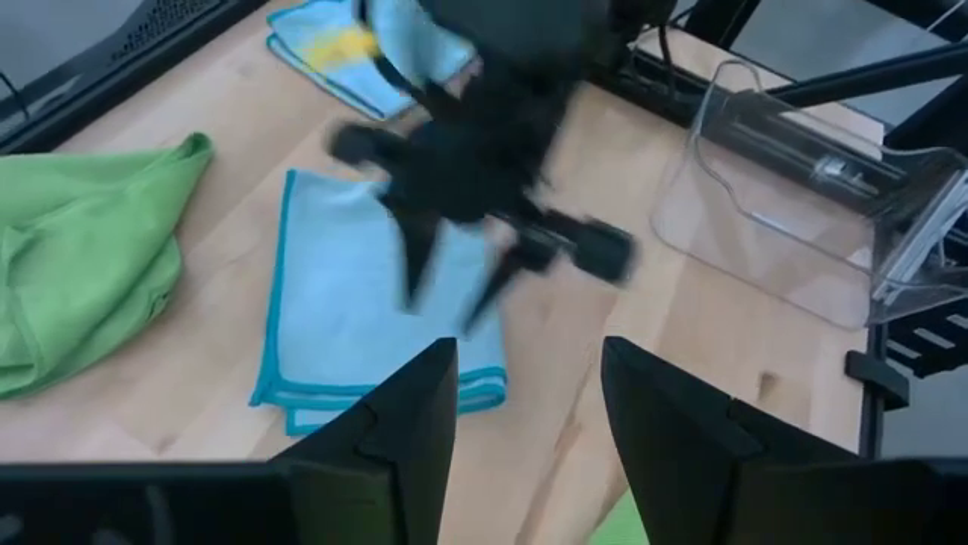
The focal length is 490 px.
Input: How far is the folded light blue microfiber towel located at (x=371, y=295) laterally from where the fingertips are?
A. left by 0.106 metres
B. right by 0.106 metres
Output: A
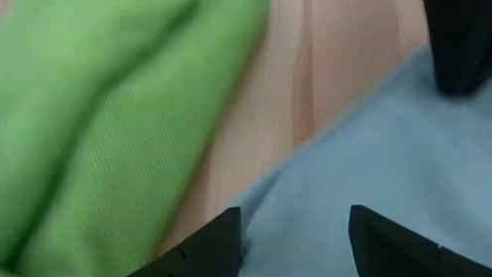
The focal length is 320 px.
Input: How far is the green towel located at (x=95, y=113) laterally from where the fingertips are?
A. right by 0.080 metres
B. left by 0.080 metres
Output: B
